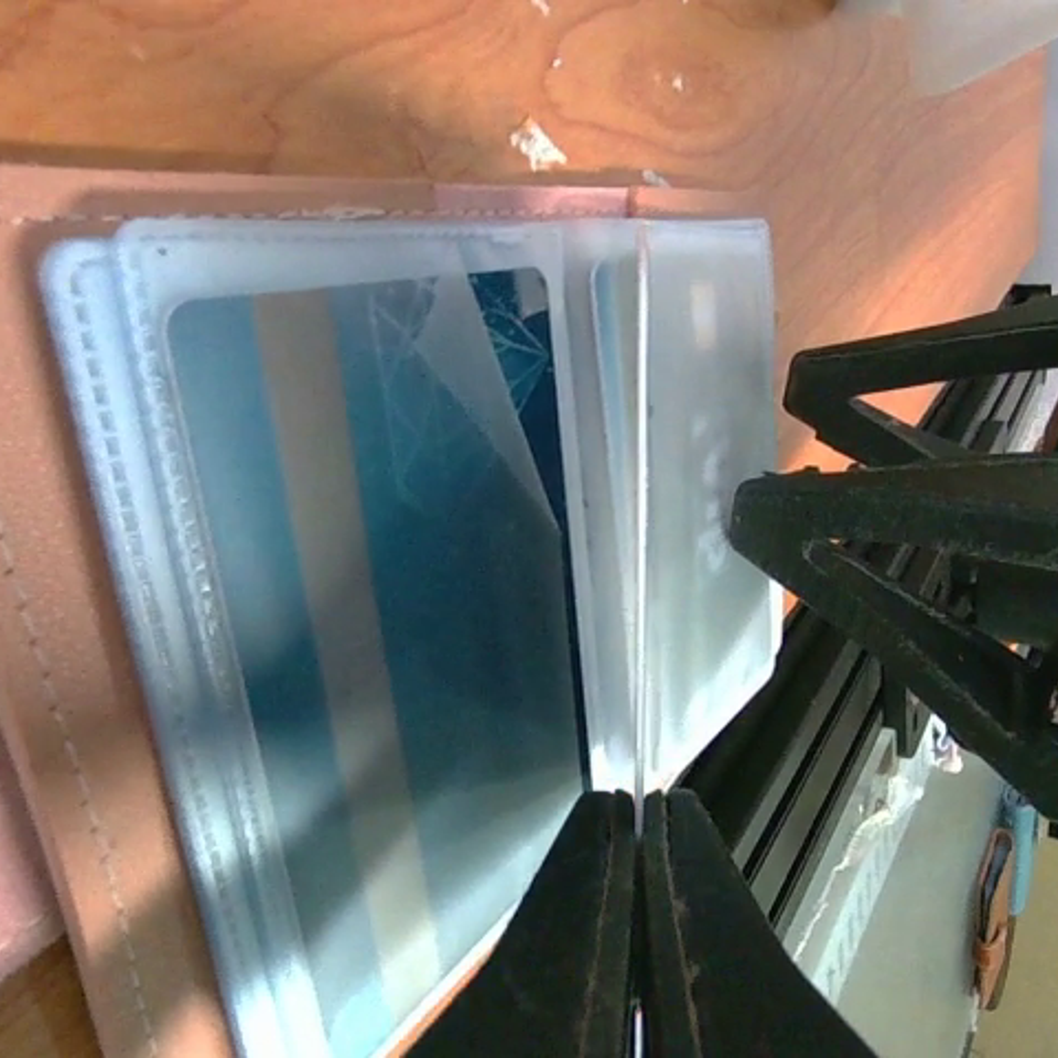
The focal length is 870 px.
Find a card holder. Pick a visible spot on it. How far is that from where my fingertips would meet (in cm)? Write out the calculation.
Where the fingertips would meet: at (633, 847), depth ≈ 9.5 cm
Card holder: at (415, 472), depth ≈ 10.3 cm
Ahead = object depth - fingertip depth = 10.3 - 9.5 = 0.8 cm
Right of the fingertips ≈ -2.6 cm
Down from the fingertips ≈ -4.2 cm
Straight-line distance = √(ahead² + right² + down²) = √(0.8² + (-2.6)² + (-4.2)²) = 5.0 cm
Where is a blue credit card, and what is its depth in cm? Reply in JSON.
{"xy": [371, 424], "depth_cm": 9.6}
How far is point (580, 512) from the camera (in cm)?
12.9
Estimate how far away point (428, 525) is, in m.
0.105
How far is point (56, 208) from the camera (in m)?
0.071
